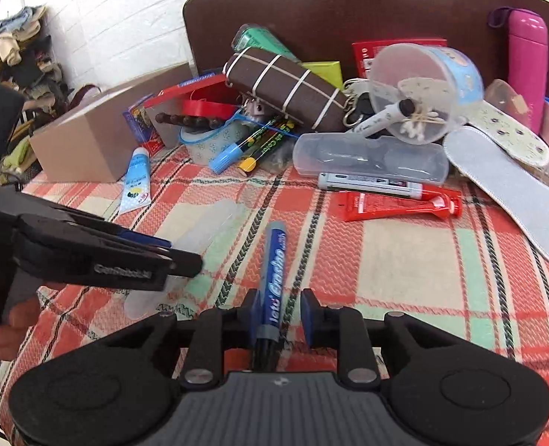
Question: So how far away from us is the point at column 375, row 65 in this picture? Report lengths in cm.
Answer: 21.5 cm from the camera.

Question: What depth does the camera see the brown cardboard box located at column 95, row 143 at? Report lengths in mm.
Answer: 333 mm, roughly.

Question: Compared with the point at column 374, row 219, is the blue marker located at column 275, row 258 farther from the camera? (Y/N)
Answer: N.

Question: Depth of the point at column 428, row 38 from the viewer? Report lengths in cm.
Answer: About 29.2 cm.

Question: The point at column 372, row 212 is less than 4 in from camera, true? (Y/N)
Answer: N.

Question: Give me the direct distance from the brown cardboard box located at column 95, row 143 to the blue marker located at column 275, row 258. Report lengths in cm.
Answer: That's roughly 32.8 cm.

